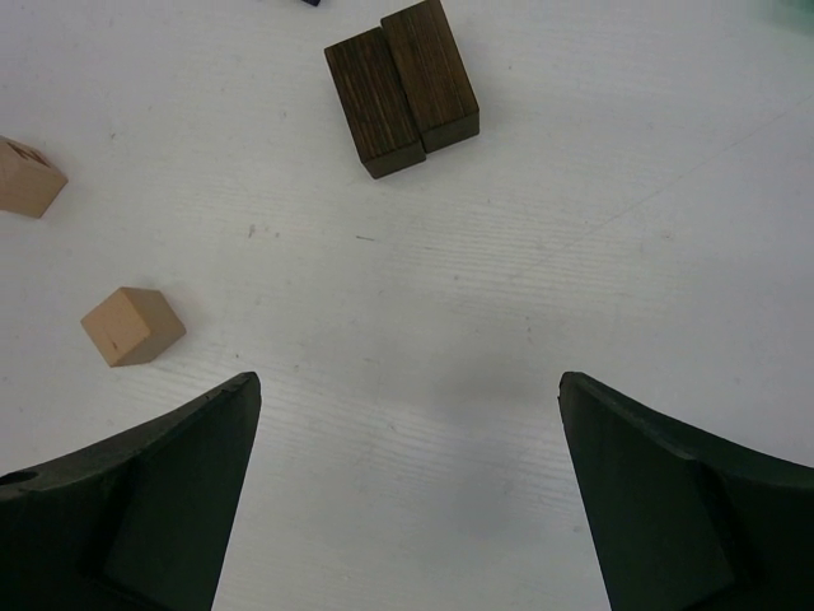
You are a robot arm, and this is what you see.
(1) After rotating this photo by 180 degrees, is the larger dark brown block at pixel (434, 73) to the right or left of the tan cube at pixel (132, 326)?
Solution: left
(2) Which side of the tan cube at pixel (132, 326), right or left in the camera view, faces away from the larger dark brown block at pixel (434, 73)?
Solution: left
